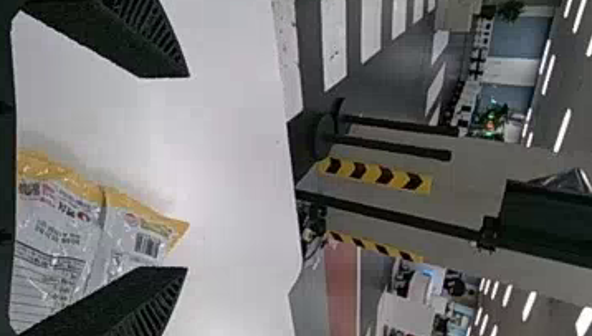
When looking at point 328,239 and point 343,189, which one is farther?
point 328,239

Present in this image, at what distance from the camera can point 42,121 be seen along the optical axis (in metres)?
0.270

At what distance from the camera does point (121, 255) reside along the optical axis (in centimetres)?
34.3

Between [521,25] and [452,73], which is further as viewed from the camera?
[521,25]

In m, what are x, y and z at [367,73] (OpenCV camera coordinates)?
(0.658, -0.860, 3.246)

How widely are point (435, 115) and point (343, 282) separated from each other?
5.687 metres

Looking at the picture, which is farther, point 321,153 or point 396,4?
point 396,4

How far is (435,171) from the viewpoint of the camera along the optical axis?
8.023 ft

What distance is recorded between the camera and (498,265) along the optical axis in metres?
2.288

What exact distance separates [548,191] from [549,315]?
5.872 metres

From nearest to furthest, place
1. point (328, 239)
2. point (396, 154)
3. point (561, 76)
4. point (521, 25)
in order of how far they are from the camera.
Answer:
point (396, 154), point (328, 239), point (561, 76), point (521, 25)

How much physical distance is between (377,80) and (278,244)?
3218 millimetres

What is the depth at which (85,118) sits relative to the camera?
0.974 feet

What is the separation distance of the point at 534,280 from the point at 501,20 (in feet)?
42.859

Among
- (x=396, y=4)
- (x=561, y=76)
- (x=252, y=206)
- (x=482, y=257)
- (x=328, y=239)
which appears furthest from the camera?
(x=561, y=76)

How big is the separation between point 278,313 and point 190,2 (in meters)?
0.644

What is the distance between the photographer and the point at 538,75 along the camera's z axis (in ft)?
40.298

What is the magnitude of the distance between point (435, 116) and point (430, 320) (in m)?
4.484

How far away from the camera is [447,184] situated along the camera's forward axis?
90.97 inches

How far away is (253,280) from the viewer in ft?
1.906

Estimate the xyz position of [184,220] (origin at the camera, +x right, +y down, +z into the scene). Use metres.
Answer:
(-0.127, 0.061, 0.416)

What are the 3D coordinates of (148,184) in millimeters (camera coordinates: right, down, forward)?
(-146, 17, 363)

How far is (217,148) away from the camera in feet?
1.454
